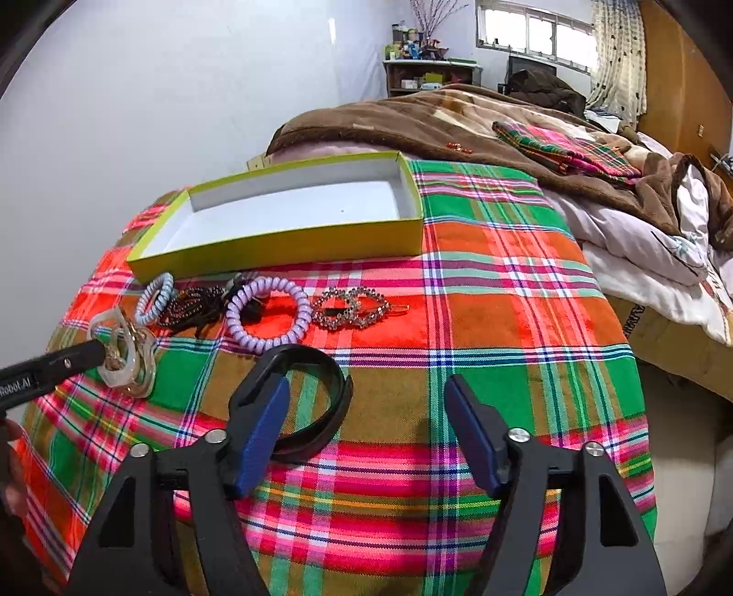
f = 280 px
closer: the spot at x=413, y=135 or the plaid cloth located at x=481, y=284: plaid cloth located at x=481, y=284
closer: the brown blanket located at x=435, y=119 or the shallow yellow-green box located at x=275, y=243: shallow yellow-green box
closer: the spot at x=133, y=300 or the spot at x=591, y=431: spot at x=591, y=431
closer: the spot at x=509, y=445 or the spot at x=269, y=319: spot at x=509, y=445
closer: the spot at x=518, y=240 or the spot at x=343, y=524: spot at x=343, y=524
